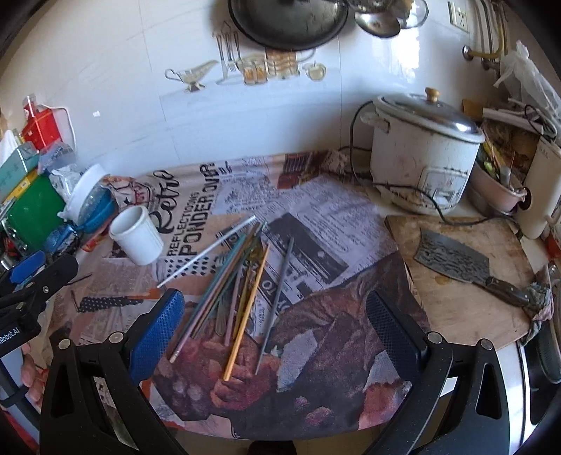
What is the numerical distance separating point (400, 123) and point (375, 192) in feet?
0.626

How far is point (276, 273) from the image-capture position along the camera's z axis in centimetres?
33.9

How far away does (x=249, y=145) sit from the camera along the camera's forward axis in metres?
0.515

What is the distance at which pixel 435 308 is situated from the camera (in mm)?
232

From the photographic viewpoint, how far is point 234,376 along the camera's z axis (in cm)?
23.1

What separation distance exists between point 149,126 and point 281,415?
0.655 meters

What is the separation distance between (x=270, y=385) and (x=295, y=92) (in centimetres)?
55.2

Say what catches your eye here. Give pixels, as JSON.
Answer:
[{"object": "cleaver", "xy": [463, 264]}, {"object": "cutting board", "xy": [456, 301]}]

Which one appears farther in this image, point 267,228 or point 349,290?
point 267,228

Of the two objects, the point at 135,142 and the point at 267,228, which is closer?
the point at 267,228

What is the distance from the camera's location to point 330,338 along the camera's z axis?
25.5cm

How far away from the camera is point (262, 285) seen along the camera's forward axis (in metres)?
0.326

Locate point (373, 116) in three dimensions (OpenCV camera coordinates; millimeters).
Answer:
(197, -229, 354)

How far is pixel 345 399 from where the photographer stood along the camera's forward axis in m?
0.193

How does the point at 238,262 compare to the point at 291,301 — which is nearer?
the point at 291,301

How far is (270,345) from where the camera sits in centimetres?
25.9

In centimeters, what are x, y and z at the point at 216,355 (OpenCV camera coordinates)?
(-7.8, 16.9, 25.3)

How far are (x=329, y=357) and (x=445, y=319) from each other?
0.177 m
